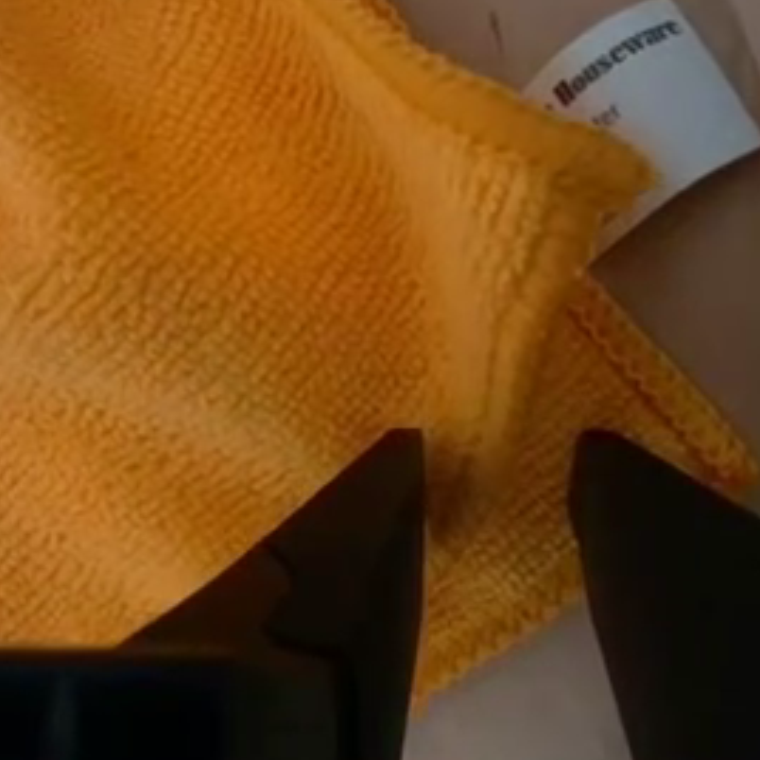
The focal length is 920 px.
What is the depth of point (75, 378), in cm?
10.6
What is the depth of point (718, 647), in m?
0.071
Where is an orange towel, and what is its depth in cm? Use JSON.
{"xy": [35, 225], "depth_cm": 10.6}
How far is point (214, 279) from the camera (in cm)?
10.4
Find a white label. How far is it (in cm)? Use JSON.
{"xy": [639, 83], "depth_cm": 9.4}
